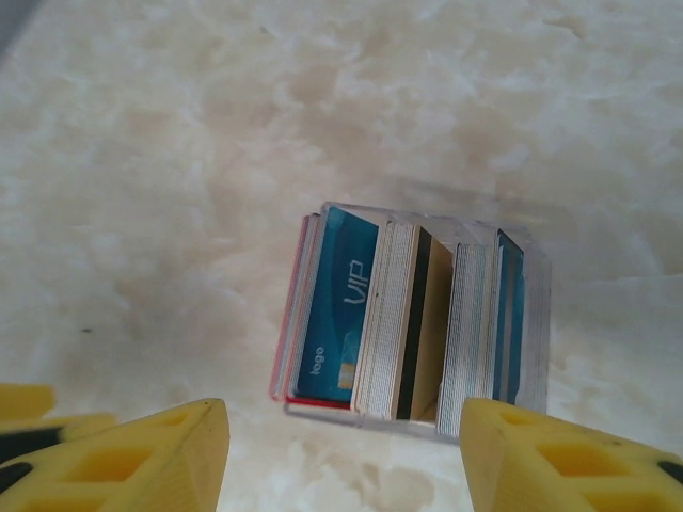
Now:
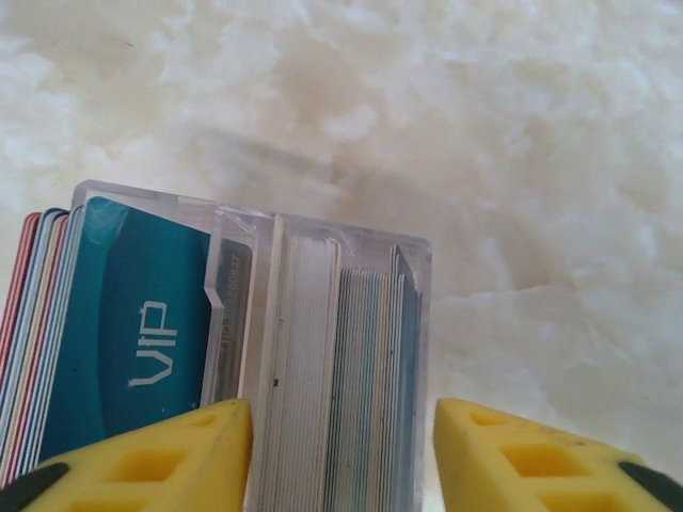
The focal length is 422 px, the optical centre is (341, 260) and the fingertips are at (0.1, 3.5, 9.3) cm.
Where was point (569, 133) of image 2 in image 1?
out of view
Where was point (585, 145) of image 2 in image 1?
out of view
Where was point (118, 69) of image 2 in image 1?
[357, 147]
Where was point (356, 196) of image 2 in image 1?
[514, 209]
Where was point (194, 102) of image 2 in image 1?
[400, 159]
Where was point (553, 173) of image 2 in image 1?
out of view
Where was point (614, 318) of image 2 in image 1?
out of view
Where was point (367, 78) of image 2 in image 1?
[521, 124]
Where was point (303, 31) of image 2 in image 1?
[472, 101]
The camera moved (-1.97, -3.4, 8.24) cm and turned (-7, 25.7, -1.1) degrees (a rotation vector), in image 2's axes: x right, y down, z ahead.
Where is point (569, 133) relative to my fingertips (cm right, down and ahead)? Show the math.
Same point in image 1: out of view, so can't triangulate
Depth ≈ 21.0 cm
Right of the camera ≈ 11.5 cm
Down from the camera ≈ -6.4 cm
From the fingertips = (right, down, depth) − fingertips = (11.5, -6.4, 21.0) − (0.1, 3.5, 9.3) = (11.4, -9.9, 11.7) cm
Would the fingertips close on that exact spot? no
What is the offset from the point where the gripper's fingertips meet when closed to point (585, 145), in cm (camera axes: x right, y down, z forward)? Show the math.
Same point in image 1: out of view, so can't triangulate
Depth ≈ 21.1 cm
Right of the camera ≈ 12.4 cm
Down from the camera ≈ -5.8 cm
From the fingertips = (right, down, depth) − fingertips = (12.4, -5.8, 21.1) − (0.1, 3.5, 9.3) = (12.3, -9.3, 11.8) cm
Would the fingertips close on that exact spot? no
